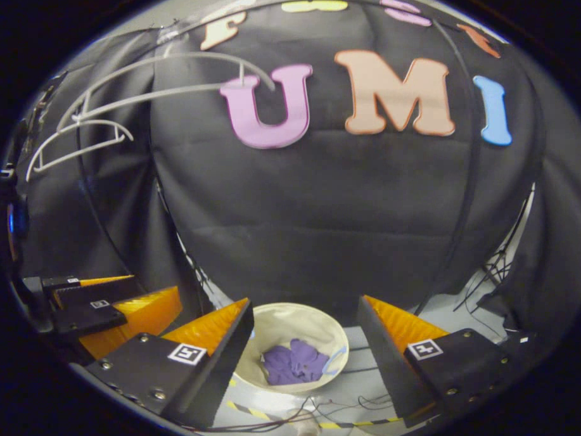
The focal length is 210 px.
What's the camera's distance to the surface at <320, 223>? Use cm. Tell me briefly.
66.4 cm or so.
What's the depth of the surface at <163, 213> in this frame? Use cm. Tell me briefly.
It's about 72.9 cm away.
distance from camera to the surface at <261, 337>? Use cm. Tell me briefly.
About 67.8 cm.
